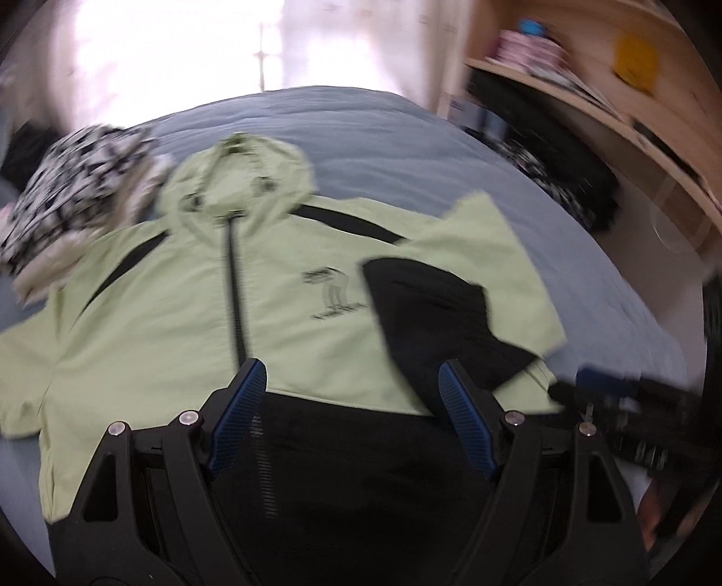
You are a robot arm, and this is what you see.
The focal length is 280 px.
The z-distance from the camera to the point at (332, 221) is 361 mm.
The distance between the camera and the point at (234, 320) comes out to 256 mm.
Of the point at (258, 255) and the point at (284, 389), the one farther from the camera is the point at (258, 255).
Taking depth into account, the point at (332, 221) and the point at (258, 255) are 109 mm apart.
